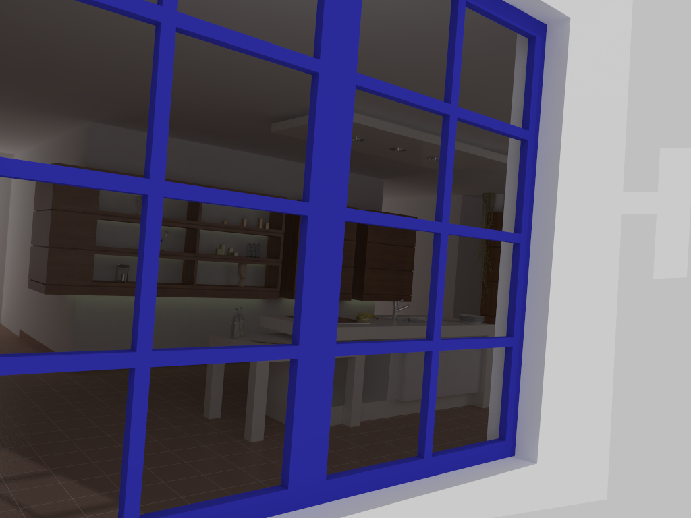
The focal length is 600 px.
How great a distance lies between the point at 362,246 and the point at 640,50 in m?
5.79

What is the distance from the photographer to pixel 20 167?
1.02m

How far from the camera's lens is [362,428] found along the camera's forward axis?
471 centimetres

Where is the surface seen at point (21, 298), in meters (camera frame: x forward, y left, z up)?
(7.85, 4.25, -0.52)

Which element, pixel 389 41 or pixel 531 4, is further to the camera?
pixel 389 41

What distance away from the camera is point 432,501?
5.26 feet

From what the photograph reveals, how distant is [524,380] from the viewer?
77.4 inches

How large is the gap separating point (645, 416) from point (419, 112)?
9.57 ft

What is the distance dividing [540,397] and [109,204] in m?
5.19

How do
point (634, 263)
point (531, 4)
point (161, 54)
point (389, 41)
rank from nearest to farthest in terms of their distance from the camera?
point (161, 54), point (531, 4), point (634, 263), point (389, 41)

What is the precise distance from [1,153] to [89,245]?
4.33m

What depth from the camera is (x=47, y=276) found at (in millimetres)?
5422

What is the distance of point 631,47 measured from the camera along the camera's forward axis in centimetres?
218

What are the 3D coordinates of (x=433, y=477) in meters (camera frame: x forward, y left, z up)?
(1.72, -0.25, -0.63)

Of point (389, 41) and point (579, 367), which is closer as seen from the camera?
point (579, 367)

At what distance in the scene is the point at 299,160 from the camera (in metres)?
7.34

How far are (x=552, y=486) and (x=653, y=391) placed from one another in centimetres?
75

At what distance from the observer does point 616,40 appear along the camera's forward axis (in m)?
2.11

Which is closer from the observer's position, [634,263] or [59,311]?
[634,263]

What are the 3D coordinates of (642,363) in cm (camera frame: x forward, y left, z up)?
(235, -117, -41)

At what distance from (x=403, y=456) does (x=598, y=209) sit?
259 cm

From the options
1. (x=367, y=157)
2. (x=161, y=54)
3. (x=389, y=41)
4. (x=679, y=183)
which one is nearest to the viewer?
(x=161, y=54)

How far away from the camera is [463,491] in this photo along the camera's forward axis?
5.52 ft
